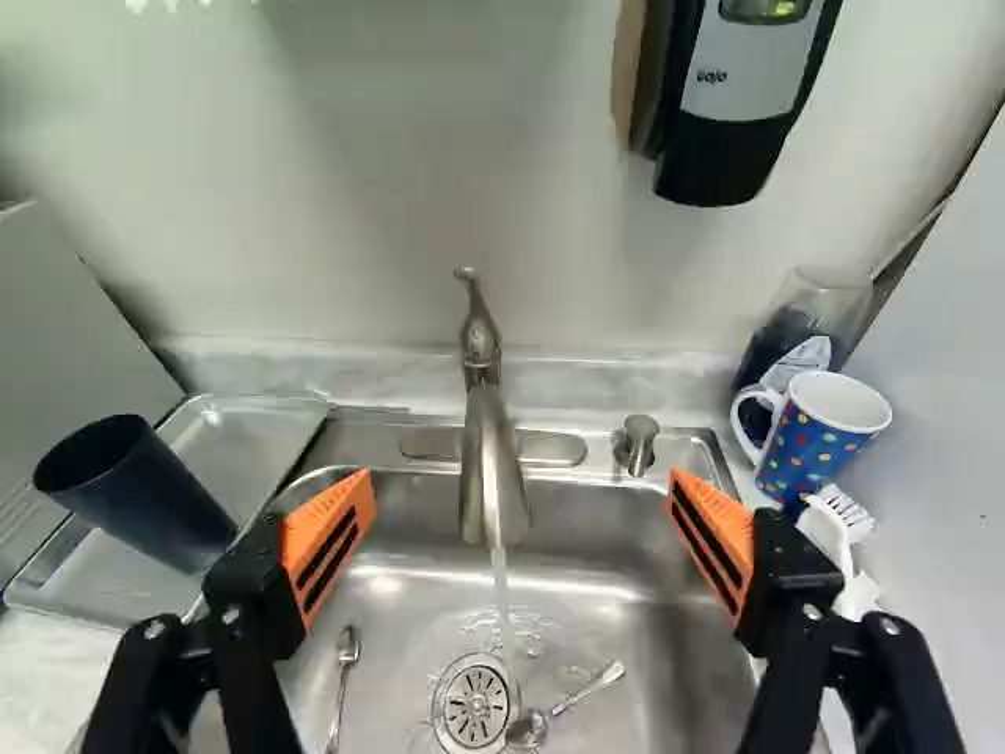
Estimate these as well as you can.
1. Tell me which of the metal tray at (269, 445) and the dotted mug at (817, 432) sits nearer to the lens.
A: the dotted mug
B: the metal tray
A: the dotted mug
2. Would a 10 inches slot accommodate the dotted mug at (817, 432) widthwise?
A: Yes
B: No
A: Yes
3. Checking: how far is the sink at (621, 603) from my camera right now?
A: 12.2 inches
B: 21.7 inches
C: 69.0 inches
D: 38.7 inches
B: 21.7 inches
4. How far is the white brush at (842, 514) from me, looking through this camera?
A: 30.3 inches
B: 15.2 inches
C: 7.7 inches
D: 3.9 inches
B: 15.2 inches
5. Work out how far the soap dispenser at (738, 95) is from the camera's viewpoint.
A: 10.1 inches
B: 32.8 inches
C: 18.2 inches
A: 10.1 inches
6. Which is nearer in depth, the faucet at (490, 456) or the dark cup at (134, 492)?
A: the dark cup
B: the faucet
B: the faucet
